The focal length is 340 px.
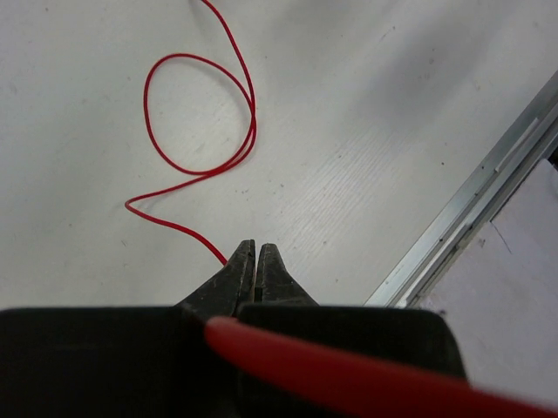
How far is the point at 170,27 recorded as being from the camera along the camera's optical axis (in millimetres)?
290

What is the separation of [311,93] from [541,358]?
36.0 cm

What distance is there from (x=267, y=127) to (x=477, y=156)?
0.693 ft

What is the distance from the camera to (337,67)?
313mm

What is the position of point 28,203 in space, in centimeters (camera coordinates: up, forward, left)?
(0.7, 27.7, 19.9)

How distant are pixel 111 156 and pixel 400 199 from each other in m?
0.26

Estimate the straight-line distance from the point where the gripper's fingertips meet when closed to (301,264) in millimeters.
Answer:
168

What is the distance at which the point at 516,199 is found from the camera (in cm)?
34.2

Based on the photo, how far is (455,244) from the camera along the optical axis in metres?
0.34

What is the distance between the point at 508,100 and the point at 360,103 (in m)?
0.16

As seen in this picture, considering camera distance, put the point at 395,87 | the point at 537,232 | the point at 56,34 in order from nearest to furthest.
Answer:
the point at 56,34 < the point at 395,87 < the point at 537,232

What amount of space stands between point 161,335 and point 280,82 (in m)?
0.30

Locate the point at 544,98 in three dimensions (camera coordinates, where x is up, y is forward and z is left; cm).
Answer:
(11.7, 34.8, -27.9)

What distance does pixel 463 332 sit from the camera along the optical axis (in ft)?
1.11

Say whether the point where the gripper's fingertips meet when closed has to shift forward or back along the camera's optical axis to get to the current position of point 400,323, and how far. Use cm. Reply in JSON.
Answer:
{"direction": "back", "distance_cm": 11.6}

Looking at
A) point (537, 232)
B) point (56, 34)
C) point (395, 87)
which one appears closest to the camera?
point (56, 34)

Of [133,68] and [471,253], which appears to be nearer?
[133,68]

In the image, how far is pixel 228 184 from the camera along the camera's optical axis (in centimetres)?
30.1

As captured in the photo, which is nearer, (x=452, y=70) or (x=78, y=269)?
(x=78, y=269)

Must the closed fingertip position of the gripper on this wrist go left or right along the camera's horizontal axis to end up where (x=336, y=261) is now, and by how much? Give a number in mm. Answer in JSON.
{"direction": "right", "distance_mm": 64}

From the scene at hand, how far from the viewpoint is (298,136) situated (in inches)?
12.16

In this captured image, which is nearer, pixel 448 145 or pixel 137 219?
pixel 137 219

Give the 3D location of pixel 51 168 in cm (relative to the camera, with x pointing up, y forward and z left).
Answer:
(3.6, 27.9, 18.1)

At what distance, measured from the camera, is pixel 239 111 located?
300mm

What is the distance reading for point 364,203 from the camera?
0.32m

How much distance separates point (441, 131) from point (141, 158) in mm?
280

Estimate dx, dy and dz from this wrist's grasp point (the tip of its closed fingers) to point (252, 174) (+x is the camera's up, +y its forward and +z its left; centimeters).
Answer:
(5.0, 15.4, 1.2)
